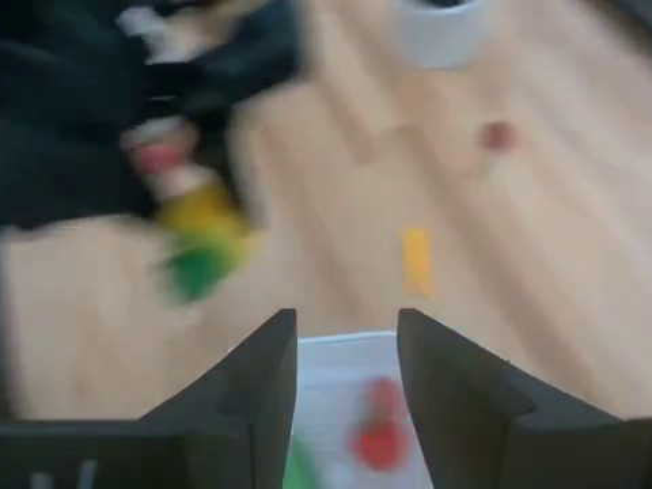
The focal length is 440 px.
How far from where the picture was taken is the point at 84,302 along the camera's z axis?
44.6 centimetres

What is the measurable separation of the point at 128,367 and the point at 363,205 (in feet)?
0.91

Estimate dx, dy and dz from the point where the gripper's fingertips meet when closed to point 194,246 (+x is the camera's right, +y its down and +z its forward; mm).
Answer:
(-80, -18, 133)

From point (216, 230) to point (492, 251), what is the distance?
0.886 feet

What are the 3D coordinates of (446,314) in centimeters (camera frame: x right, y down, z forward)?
(10.6, 6.2, 39.3)

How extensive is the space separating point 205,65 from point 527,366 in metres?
0.34

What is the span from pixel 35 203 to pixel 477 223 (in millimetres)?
365

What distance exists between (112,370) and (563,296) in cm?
42.0

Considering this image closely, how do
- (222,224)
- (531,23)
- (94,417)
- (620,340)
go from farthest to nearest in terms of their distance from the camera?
1. (531,23)
2. (94,417)
3. (620,340)
4. (222,224)

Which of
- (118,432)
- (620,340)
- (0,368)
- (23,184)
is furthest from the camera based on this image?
(0,368)

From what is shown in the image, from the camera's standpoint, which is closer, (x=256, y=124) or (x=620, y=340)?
(x=620, y=340)

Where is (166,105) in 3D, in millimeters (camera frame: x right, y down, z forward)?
(-71, -62, 192)

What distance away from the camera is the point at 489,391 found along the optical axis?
0.214 feet

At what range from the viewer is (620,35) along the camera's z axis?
477mm

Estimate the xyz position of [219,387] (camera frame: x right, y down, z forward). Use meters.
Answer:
(-0.016, 0.021, 0.065)

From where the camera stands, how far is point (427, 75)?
19.39 inches

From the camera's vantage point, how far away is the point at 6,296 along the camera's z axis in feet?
1.51

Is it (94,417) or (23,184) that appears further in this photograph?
(94,417)

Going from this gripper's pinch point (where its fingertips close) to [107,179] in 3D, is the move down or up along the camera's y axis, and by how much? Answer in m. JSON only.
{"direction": "up", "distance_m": 0.043}

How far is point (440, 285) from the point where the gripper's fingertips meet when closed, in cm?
31.0

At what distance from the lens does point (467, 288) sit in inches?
15.71

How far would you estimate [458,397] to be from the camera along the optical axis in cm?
7.3

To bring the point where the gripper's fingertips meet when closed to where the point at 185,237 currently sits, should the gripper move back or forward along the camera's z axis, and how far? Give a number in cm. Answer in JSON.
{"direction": "forward", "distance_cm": 13.4}

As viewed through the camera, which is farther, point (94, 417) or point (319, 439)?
point (94, 417)

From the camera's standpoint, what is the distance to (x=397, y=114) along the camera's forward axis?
0.48m

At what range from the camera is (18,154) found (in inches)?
5.44

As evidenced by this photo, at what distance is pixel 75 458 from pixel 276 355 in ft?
0.15
